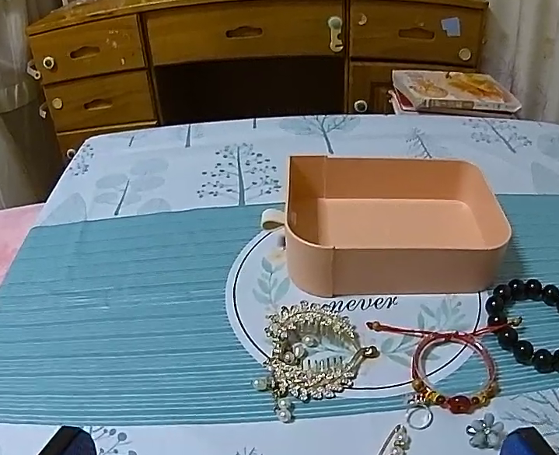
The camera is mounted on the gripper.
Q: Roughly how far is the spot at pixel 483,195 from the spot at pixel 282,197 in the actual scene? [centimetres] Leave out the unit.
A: 19
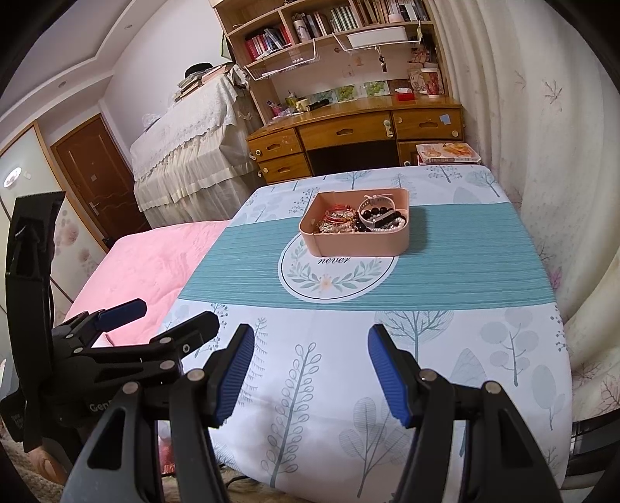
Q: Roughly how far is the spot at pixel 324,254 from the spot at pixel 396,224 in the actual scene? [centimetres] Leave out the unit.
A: 13
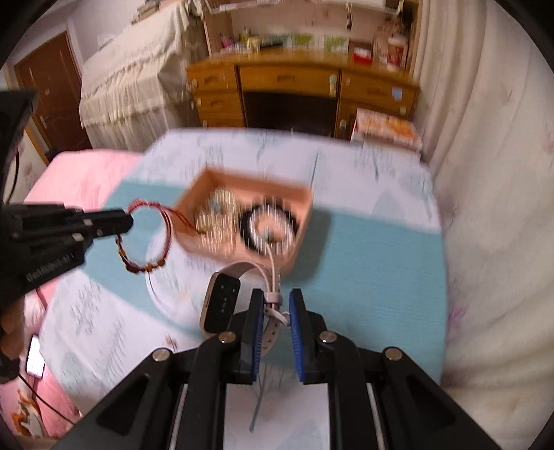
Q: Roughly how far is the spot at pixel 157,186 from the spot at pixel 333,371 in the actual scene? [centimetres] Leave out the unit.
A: 43
